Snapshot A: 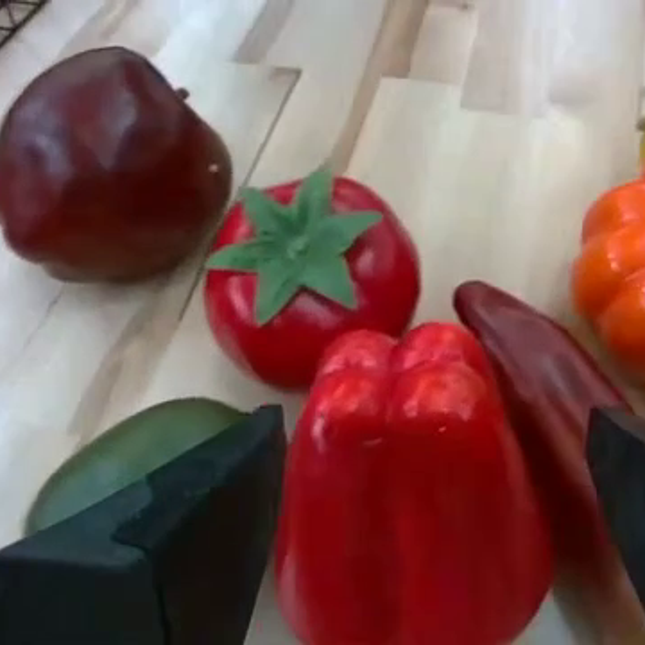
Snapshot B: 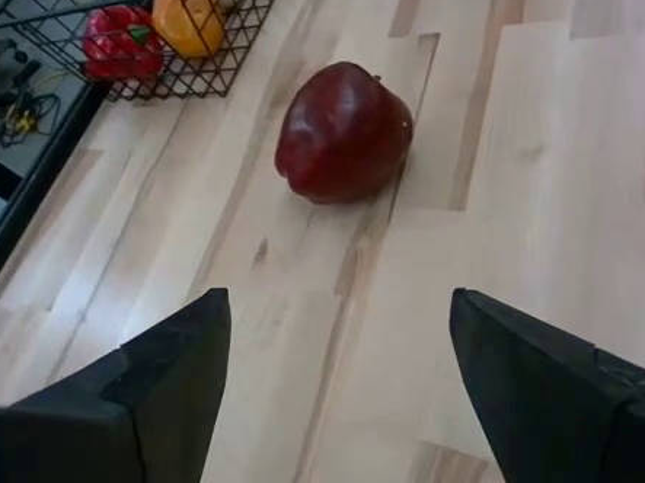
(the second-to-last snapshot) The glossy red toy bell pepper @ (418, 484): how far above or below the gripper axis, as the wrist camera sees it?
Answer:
down 1.6 cm
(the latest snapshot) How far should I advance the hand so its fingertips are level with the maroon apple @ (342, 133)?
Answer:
~16.9 cm
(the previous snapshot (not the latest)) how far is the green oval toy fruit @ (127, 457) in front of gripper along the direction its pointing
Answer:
~3.4 cm
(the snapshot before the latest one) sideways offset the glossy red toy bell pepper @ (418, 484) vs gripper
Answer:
left 0.4 cm
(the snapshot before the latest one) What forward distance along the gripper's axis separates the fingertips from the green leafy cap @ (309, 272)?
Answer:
~5.9 cm
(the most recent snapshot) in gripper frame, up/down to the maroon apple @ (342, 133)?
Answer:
up 1.4 cm
